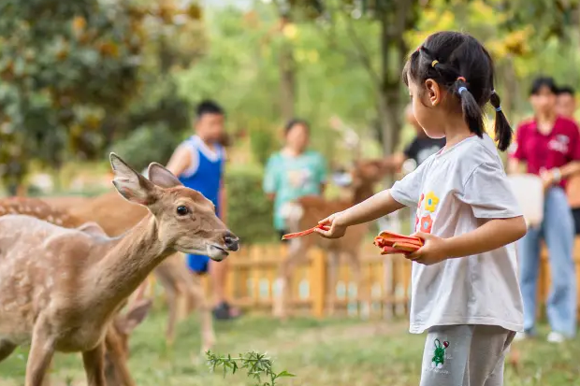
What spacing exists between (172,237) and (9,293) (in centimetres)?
94

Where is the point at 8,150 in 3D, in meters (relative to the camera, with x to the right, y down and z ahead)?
(-3.51, -0.52, 11.90)

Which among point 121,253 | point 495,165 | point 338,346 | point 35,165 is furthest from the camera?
point 35,165

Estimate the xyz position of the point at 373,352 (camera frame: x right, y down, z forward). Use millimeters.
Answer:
(686, 1313, 8011)

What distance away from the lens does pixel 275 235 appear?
17242 millimetres

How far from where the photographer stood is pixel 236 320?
429 inches

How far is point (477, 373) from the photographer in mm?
3428

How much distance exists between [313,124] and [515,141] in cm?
2592

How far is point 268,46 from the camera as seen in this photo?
2371 cm

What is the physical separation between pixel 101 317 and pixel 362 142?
38.9 m

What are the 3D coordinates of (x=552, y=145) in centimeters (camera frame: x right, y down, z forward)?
(232, -42, 863)

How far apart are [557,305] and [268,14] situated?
17650mm

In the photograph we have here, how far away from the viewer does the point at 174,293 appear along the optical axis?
874 cm

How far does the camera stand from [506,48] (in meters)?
11.2

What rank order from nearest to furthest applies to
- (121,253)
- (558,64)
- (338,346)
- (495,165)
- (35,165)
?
1. (495,165)
2. (121,253)
3. (338,346)
4. (35,165)
5. (558,64)

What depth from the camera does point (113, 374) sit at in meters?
5.82

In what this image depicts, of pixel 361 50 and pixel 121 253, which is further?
pixel 361 50

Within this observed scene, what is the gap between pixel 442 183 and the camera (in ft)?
11.2

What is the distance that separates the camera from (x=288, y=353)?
8.20 metres

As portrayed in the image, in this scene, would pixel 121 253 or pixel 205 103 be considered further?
pixel 205 103

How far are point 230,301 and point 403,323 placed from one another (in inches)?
87.0

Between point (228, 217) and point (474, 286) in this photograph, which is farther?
point (228, 217)

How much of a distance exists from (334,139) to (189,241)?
34237 mm
